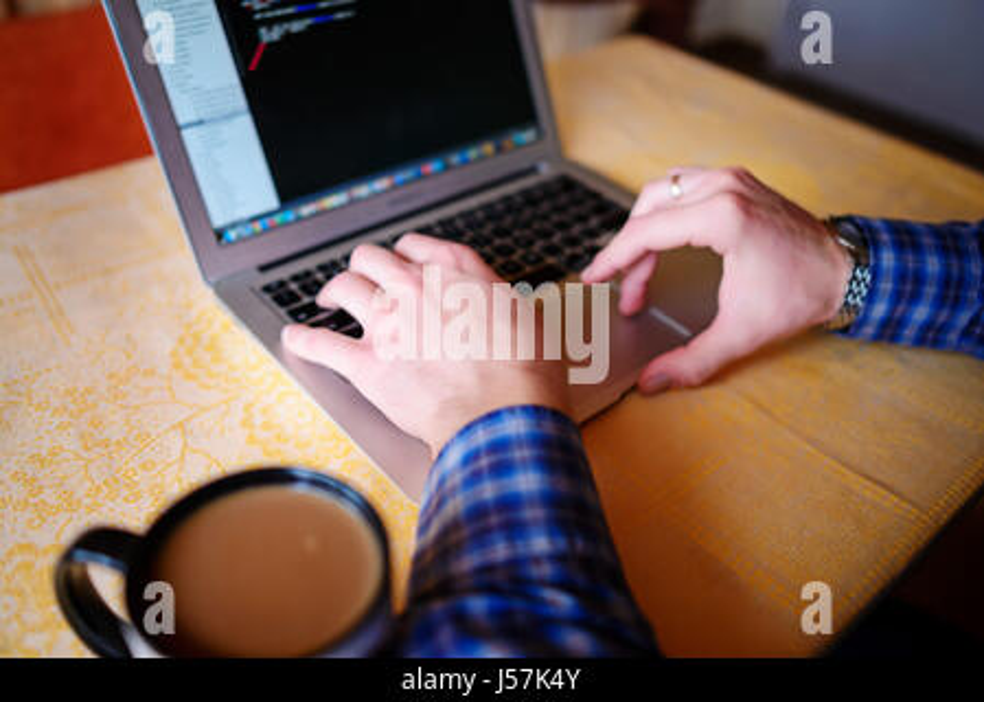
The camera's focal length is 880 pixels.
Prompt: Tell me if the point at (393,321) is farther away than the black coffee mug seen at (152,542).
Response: Yes

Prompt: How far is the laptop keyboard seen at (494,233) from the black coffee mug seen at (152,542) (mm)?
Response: 340 mm

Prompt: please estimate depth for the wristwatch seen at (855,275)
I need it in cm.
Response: 53.6 cm

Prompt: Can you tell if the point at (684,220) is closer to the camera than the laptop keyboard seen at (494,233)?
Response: Yes

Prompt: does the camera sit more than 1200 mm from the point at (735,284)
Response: No

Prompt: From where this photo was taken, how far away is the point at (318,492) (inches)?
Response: 13.5 in

